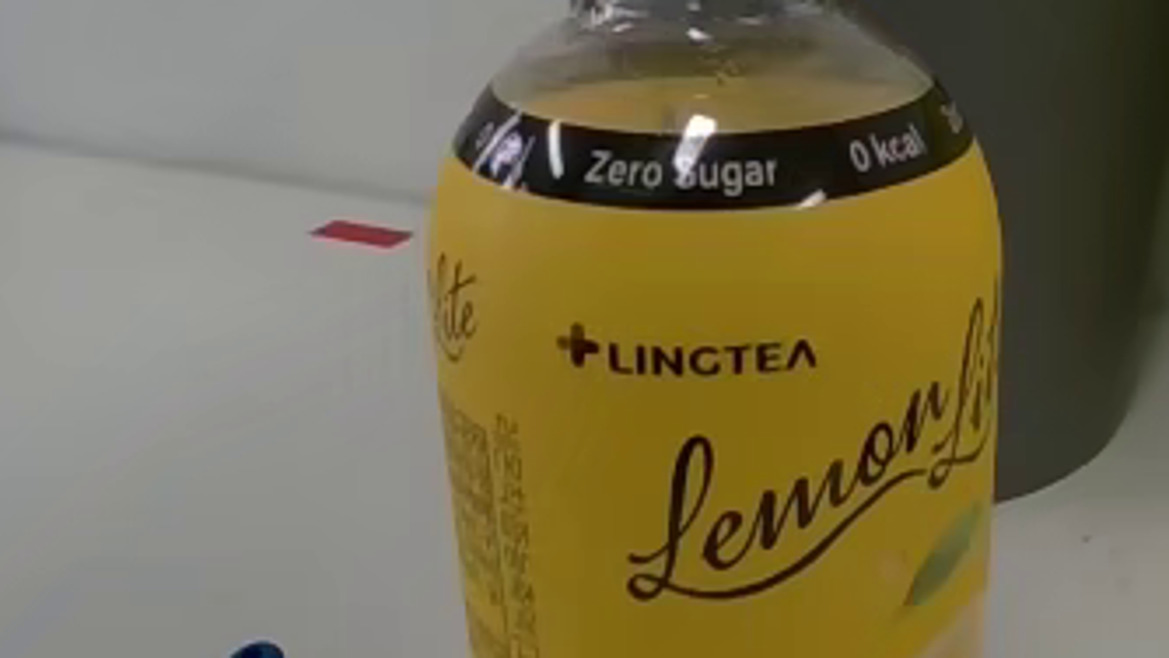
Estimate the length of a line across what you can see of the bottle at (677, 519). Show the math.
Physical size: about 5.6 cm
Edges: (456, 519), (988, 519)
Size in pixels = 988 - 456 = 532 px
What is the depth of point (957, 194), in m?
0.132
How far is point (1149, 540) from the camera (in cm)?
36.8
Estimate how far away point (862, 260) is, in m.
0.125
